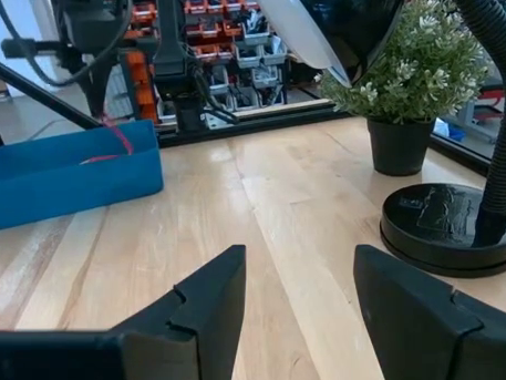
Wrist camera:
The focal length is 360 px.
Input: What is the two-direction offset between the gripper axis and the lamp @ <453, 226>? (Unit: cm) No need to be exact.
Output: 16 cm to the right, 8 cm down
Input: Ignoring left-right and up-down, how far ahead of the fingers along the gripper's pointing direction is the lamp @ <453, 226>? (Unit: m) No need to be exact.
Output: about 0.19 m
